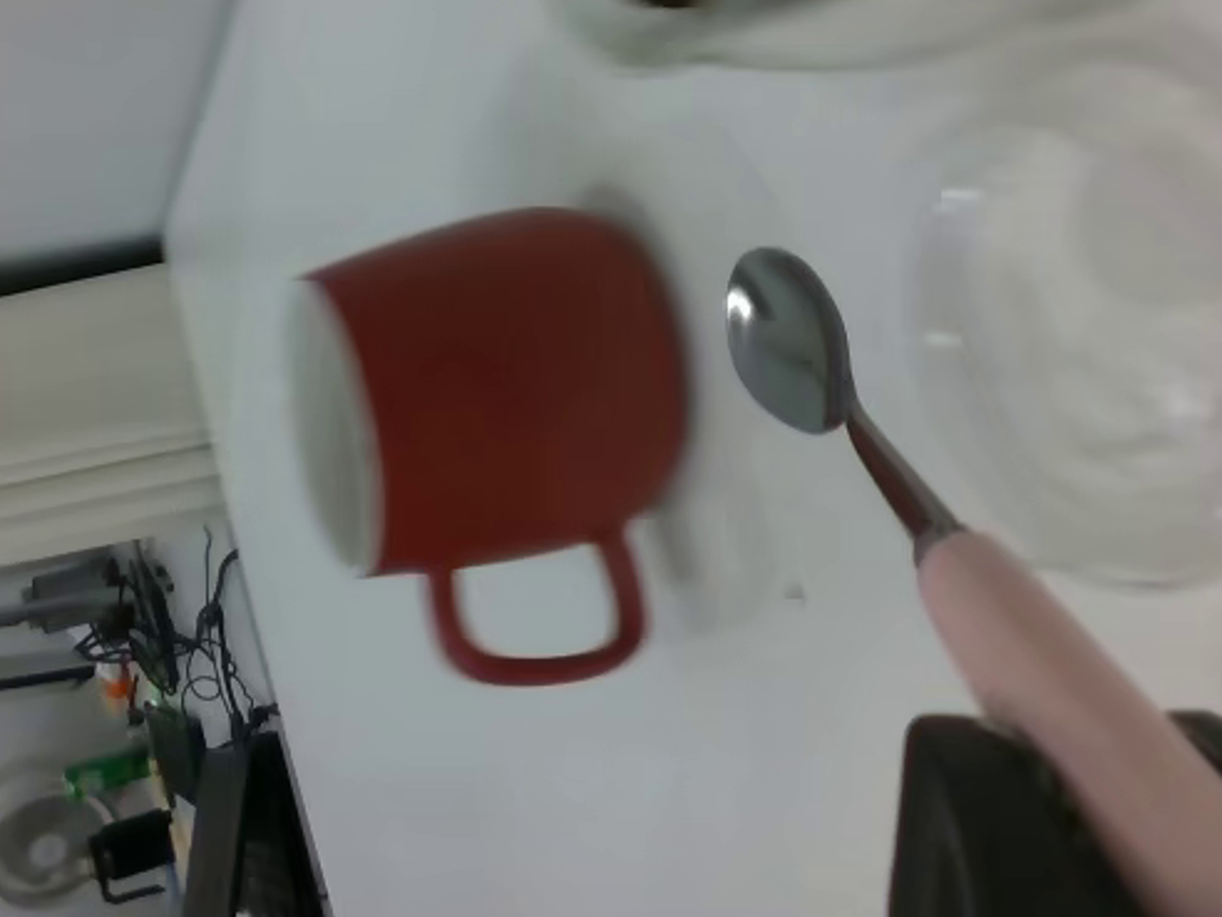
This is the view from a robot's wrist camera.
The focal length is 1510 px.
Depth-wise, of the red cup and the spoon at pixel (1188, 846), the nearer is the spoon.
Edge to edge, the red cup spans 10.5 cm.
